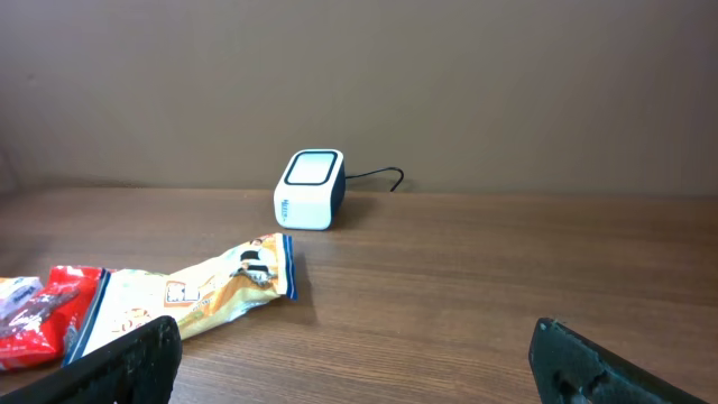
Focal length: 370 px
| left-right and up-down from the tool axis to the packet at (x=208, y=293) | Left: 0.147 metres, down: 0.161 metres. |
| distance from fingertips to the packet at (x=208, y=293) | 0.306 metres. |
